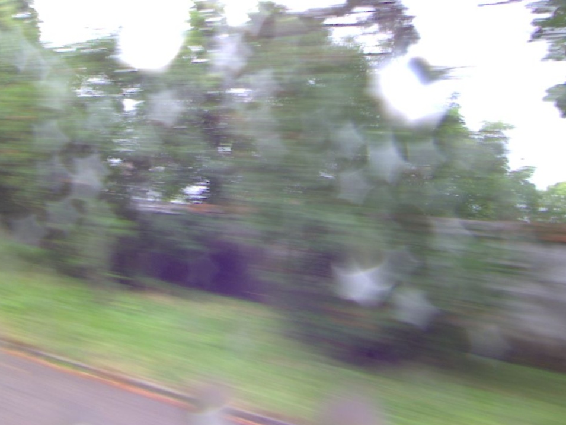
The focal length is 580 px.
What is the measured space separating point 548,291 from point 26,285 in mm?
6978

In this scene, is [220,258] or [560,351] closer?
[560,351]

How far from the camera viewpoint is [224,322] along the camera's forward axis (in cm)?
700

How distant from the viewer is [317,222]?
5.53m

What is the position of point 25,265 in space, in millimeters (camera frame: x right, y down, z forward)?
(-4732, 926, 10267)

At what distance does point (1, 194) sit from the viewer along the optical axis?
8.44 metres

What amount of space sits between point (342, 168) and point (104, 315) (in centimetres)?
313

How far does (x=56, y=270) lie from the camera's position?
9.52 metres

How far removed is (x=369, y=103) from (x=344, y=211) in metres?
2.19

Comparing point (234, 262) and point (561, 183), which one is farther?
point (561, 183)

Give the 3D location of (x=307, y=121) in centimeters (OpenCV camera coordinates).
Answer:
(21, -81, 554)

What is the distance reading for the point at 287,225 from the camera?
5544mm

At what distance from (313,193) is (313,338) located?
66.5 inches

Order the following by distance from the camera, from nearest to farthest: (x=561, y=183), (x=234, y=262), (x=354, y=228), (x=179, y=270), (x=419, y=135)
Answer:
(x=354, y=228) < (x=419, y=135) < (x=234, y=262) < (x=179, y=270) < (x=561, y=183)

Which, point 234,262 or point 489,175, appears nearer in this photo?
point 489,175

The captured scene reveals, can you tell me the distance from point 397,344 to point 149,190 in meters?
4.21

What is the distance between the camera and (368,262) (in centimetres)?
542

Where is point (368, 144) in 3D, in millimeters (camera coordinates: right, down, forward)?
(838, -650, 6005)

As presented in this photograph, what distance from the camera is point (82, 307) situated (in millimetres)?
6995

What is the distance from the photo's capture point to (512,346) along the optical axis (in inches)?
317

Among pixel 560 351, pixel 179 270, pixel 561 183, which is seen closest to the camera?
pixel 560 351

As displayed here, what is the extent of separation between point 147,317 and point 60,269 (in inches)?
146

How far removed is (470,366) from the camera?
727 centimetres
